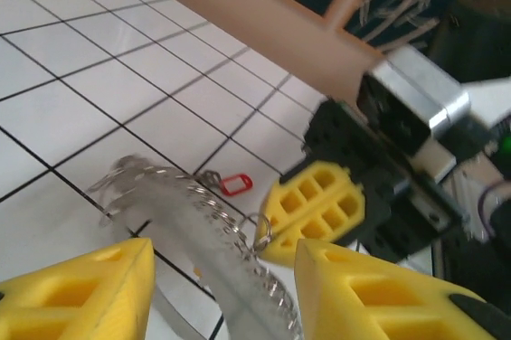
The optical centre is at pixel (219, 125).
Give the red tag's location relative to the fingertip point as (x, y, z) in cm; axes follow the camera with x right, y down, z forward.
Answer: [0.8, 3.7, 30.8]
